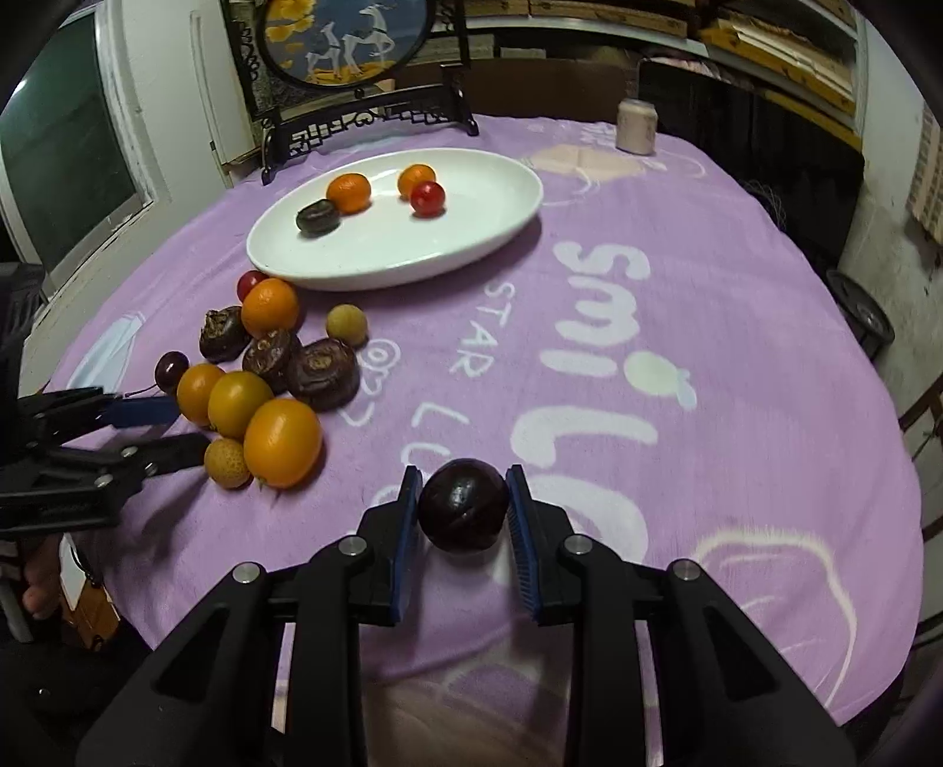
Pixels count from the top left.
Tell me which of the small pale jar at (636,127) and the purple printed cloth at (707,354) sits nearer to the lens.
purple printed cloth

need width of the dark purple fruit at (462,505)
In millimetres, please. A rough figure will do. Number only.
27

Can you tell how far the dark purple fruit at (462,505) is from the camera? In millimetres, please. A rough figure will do. Number only.
101

